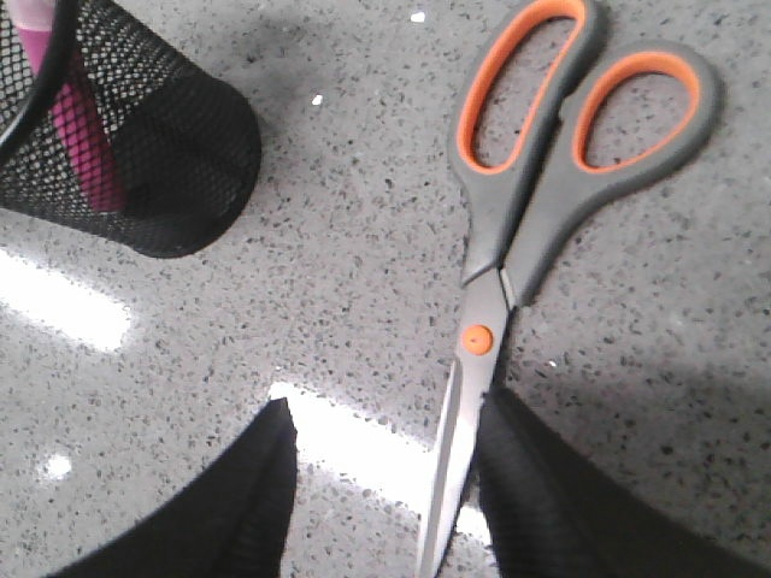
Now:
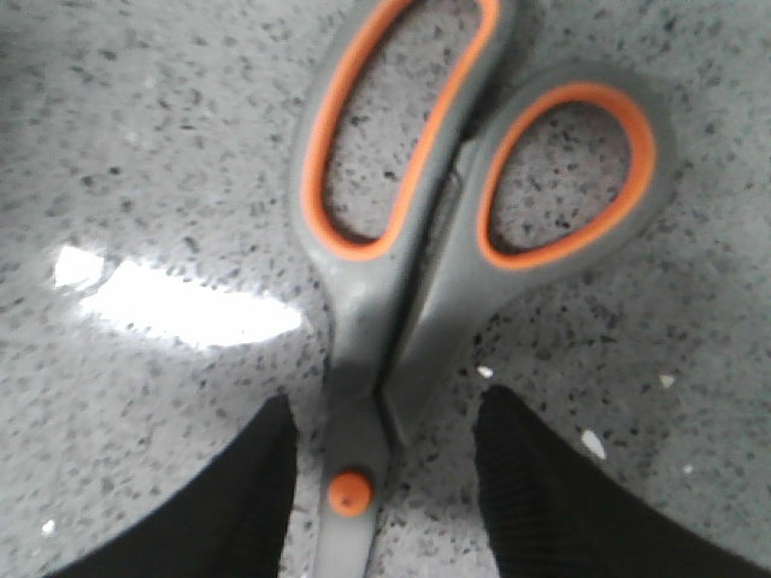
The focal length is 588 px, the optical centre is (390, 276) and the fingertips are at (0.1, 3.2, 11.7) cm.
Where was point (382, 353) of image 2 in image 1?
[504, 239]
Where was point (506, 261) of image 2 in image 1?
[595, 169]
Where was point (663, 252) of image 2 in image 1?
[725, 171]
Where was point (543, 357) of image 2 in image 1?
[631, 251]
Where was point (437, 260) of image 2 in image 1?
[545, 172]
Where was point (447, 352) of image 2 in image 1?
[550, 239]
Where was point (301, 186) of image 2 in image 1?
[457, 132]
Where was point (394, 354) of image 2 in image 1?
[512, 239]
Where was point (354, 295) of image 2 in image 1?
[487, 197]
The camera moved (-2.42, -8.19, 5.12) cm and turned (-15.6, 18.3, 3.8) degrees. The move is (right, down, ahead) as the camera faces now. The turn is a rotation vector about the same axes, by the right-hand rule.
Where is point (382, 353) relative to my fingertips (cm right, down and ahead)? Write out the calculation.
Same point in image 1: (504, 239)
Lens distortion: small
Corrected for the turn = (504, 239) rotated by (15.6, -18.3, -3.8) degrees = (306, 70)
Disparity in y = 70 − 353 = -283 px
Pixels from centre = 70 − 276 = -206 px
Depth = (focal length × move down − pixels from centre × move ahead) ÷ disparity = (588 × (-8.19) − (-206) × 5.12) ÷ (-283) = (-4815.72 − (-1054.72)) ÷ (-283) = -3761 ÷ (-283) = 13.3 cm
Right of the camera = (x − centre x) × depth ÷ focal length = (382 − 390) × 13.3 ÷ 588 = -0.2 cm
Down from the camera = (y − centre y) × depth ÷ focal length = (353 − 276) × 13.3 ÷ 588 = 1.7 cm
From the fingertips = (right, down, depth) − fingertips = (-0.2, 1.7, 13.3) − (0.1, 3.2, 11.7) = (-0.3, -1.5, 1.6) cm
Between the fingers? no
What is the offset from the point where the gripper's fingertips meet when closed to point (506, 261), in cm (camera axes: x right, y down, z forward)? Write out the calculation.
Same point in image 1: (595, 169)
Lens distortion: small
Corrected for the turn = (595, 169) rotated by (15.6, -18.3, -3.8) degrees = (395, -7)
Disparity in y = -7 − 261 = -268 px
Pixels from centre = -7 − 276 = -283 px
Depth = (focal length × move down − pixels from centre × move ahead) ÷ disparity = (588 × (-8.19) − (-283) × 5.12) ÷ (-268) = (-4815.72 − (-1448.96)) ÷ (-268) = -3366.76 ÷ (-268) = 12.6 cm
Right of the camera = (x − centre x) × depth ÷ focal length = (506 − 390) × 12.6 ÷ 588 = 2.5 cm
Down from the camera = (y − centre y) × depth ÷ focal length = (261 − 276) × 12.6 ÷ 588 = -0.3 cm
From the fingertips = (right, down, depth) − fingertips = (2.5, -0.3, 12.6) − (0.1, 3.2, 11.7) = (2.4, -3.5, 0.9) cm
Between the fingers? no
